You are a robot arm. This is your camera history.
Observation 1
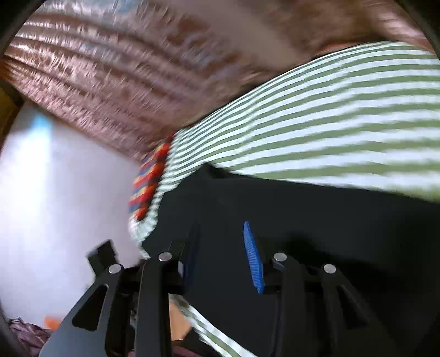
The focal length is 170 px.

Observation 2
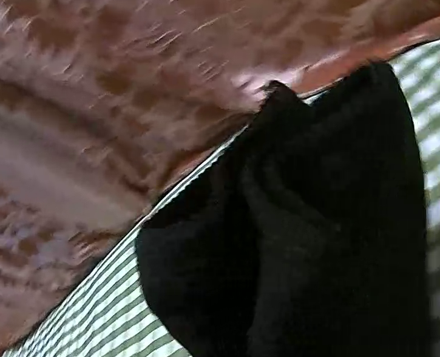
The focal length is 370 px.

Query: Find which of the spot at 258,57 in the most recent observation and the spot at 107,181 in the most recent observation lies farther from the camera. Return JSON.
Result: {"answer": "spot at 107,181 in the most recent observation"}
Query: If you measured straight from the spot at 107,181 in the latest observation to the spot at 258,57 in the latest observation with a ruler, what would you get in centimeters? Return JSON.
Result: {"answer_cm": 27.4}
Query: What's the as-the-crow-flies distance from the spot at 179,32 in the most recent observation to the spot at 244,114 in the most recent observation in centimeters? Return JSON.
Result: {"answer_cm": 15.6}
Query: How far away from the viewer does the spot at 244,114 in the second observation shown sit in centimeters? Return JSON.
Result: {"answer_cm": 50.2}
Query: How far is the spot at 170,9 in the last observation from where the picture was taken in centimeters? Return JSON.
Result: {"answer_cm": 36.1}
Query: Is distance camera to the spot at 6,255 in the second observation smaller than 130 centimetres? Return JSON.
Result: {"answer": true}
